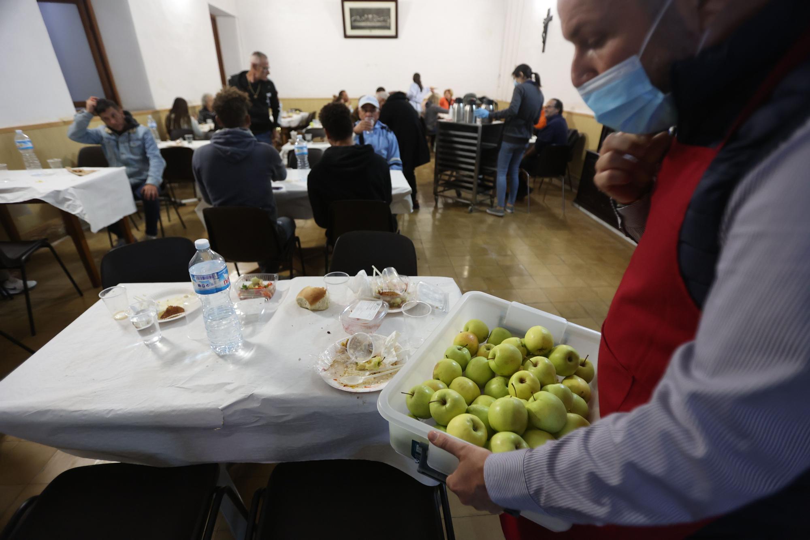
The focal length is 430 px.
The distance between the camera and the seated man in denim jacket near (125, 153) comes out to ten feet.
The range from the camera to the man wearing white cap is ten feet.
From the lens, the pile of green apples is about three feet away.
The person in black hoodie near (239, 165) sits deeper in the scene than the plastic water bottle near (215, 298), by three feet.
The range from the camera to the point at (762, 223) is two feet.
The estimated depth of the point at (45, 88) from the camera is eleven feet.
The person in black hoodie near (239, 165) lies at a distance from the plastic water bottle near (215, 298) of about four feet.
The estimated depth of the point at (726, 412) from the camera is two feet.
